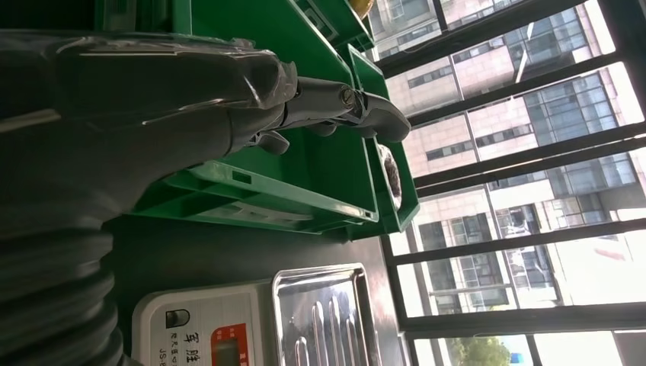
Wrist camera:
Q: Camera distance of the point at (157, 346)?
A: 21.1 cm
